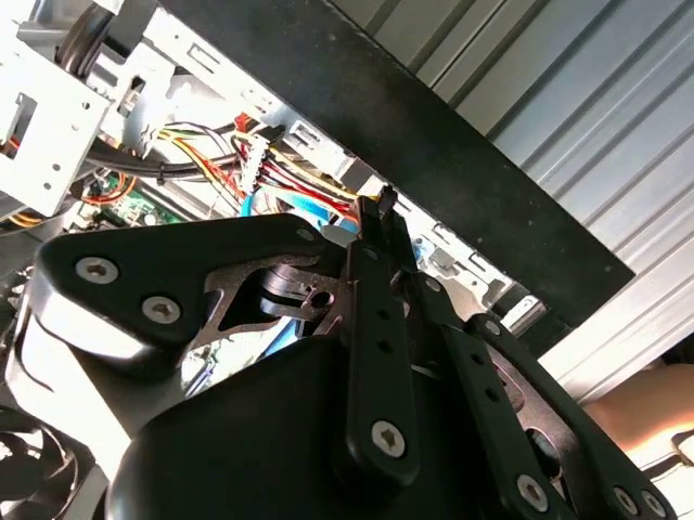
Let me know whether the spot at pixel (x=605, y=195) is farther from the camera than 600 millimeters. no
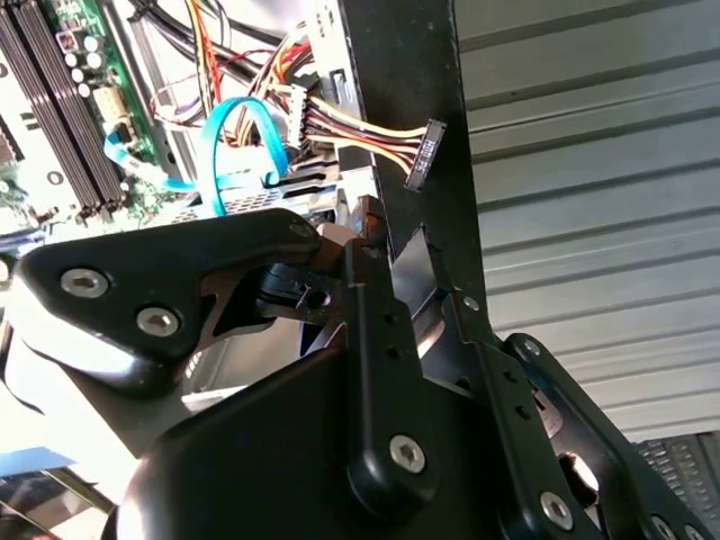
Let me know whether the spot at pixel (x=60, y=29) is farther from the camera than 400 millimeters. no
